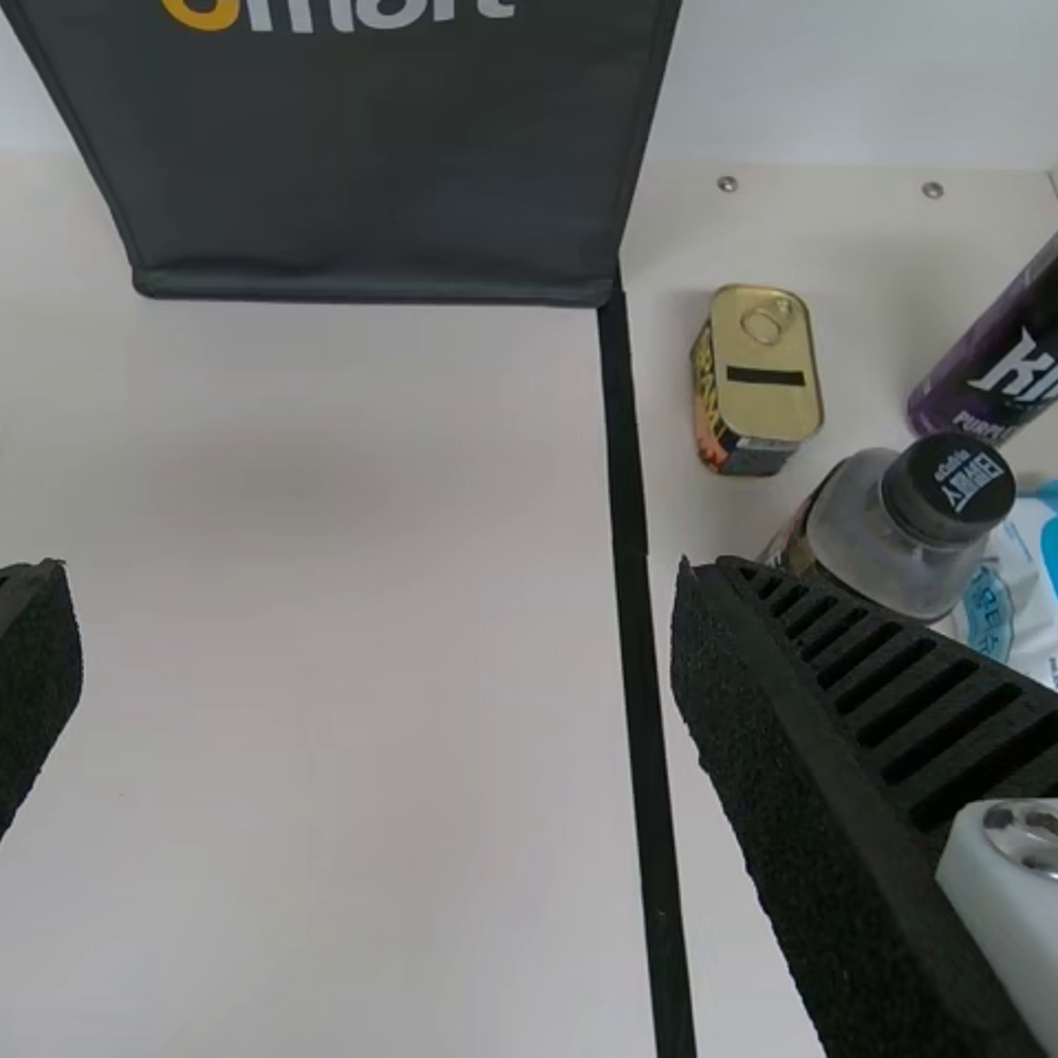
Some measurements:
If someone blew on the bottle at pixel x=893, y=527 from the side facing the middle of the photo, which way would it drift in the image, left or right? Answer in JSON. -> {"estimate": "right"}
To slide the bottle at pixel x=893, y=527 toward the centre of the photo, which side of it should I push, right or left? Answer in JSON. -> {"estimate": "right"}
